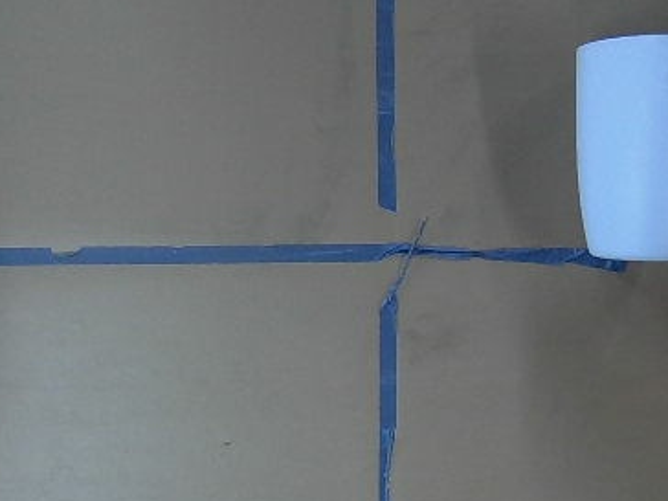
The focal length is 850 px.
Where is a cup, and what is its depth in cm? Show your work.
Position in the image: (652, 90)
Edges: (657, 35), (657, 259)
Span in pixels = 259 - 35 = 224 px
Physical span ~ 10.6 cm
Depth = focal length * physical span / span in pixels = 850 * 10.6 / 224 = 40.2 cm
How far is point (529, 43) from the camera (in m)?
0.471
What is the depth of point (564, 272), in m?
0.485
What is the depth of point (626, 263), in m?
0.485
